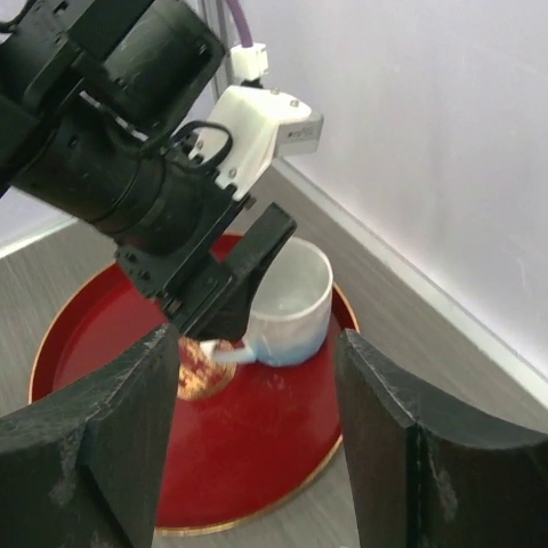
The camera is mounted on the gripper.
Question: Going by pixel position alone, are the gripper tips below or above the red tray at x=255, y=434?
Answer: above

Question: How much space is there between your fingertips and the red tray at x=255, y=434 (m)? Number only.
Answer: 0.295

